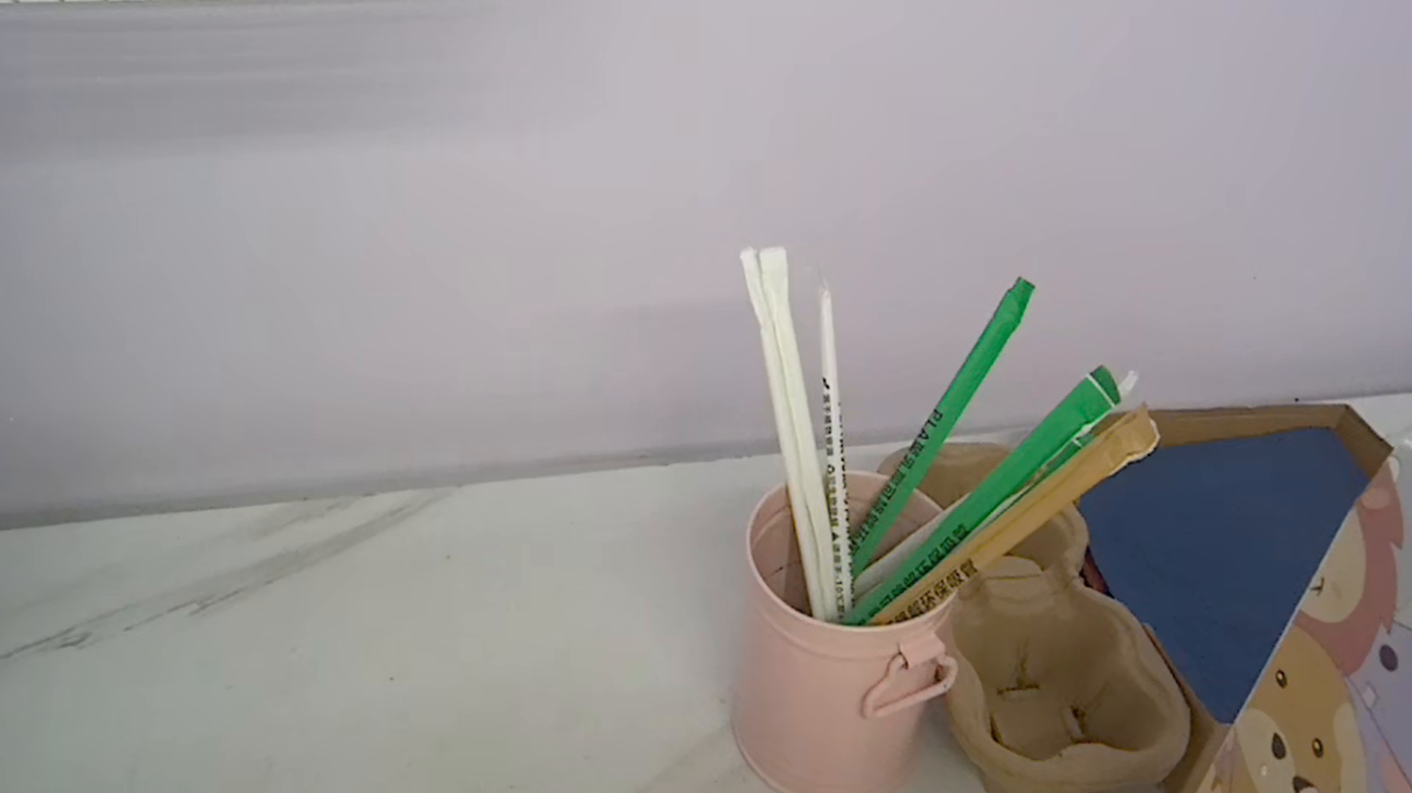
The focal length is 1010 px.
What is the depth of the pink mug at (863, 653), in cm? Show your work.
True span ~ 9.0 cm
Edges: (745, 643), (956, 662)
Span in pixels = sqrt((956 - 745)**2 + (662 - 643)**2) = 212 px
Depth = focal length * true span / span in pixels = 1010 * 9.0 / 212 = 42.9 cm
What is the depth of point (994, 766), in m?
0.435
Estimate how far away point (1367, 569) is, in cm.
24.6
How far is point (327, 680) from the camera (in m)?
0.509
